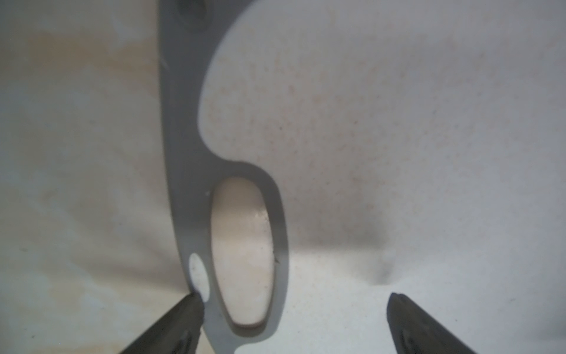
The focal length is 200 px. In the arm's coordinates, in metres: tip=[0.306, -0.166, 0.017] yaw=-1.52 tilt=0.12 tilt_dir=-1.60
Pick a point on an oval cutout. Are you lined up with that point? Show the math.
Oval cutout: pixel (242, 251)
Spot straight below the gripper: (286, 291)
Gap right in the picture: about -0.019 m
Gap up in the picture: about 0.026 m
Picture right, in the arm's axes = (cos(yaw), sin(yaw)) = (cos(-1.52), sin(-1.52)) = (0.051, -0.999)
Picture up, in the arm's axes = (-sin(yaw), cos(yaw)) = (0.999, 0.051)
Move = gap right * picture right + gap up * picture up = -0.019 * (0.051, -0.999) + 0.026 * (0.999, 0.051) = (0.025, 0.020) m
Goal = tip + move = (0.306, -0.166) + (0.025, 0.020) = (0.331, -0.146) m
Distance to move = sqrt(0.025^2 + 0.020^2) = 0.032 m
Lined up (within 0.02 m)? 0.032 >= 0.02, so no
